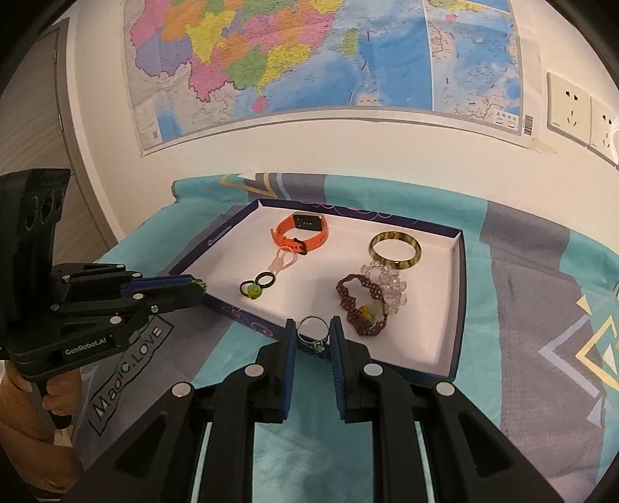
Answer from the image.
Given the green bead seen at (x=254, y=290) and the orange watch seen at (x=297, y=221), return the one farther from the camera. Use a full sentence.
As for the green bead seen at (x=254, y=290) and the orange watch seen at (x=297, y=221), the farther away is the orange watch.

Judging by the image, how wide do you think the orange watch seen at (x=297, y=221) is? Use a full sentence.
The real width of the orange watch seen at (x=297, y=221) is roughly 2.7 inches.

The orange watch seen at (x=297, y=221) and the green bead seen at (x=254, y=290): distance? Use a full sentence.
The direct distance between the orange watch seen at (x=297, y=221) and the green bead seen at (x=254, y=290) works out to 4.9 inches.

